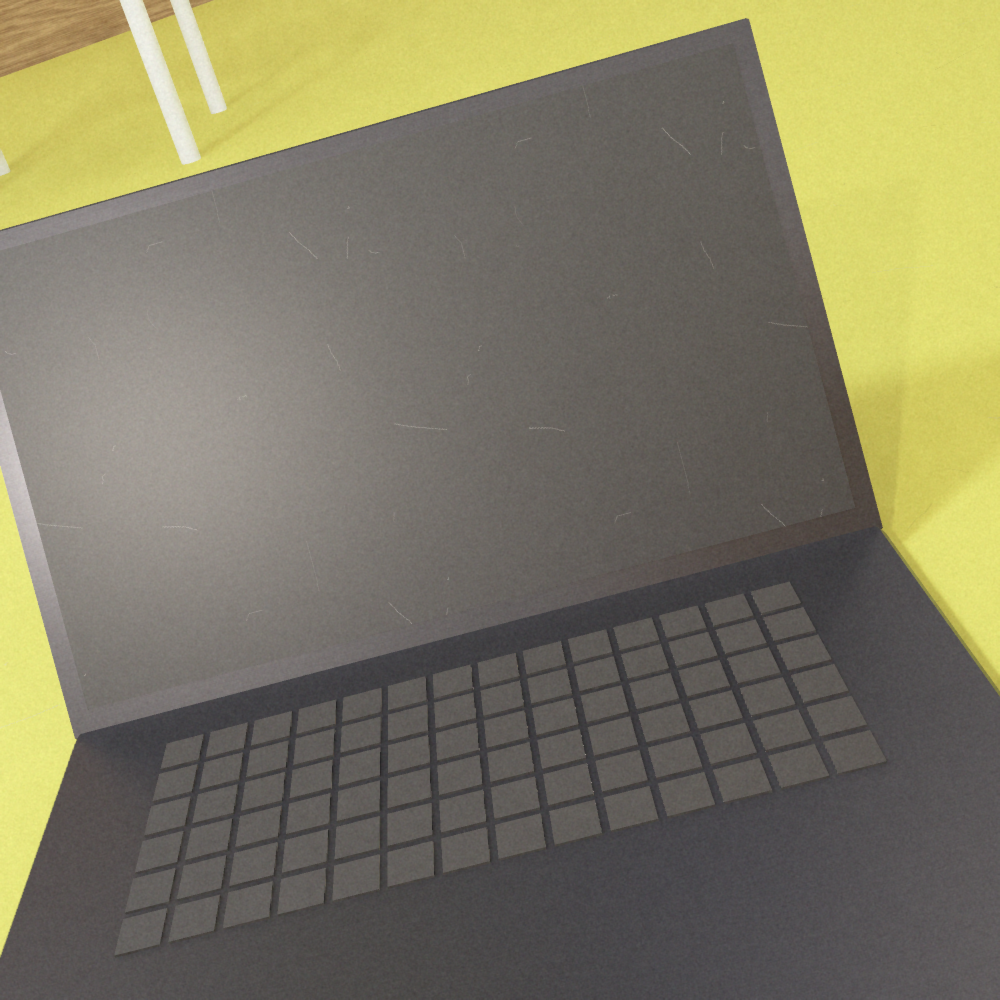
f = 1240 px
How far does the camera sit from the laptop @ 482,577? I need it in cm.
about 53 cm
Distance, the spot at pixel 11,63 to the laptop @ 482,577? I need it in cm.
about 388 cm
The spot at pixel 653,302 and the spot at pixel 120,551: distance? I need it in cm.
about 25 cm
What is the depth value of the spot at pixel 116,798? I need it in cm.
about 49 cm
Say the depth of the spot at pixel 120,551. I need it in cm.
about 53 cm
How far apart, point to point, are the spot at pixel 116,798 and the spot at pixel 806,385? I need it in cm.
about 33 cm
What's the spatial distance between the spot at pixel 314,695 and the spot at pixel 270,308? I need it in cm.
about 16 cm
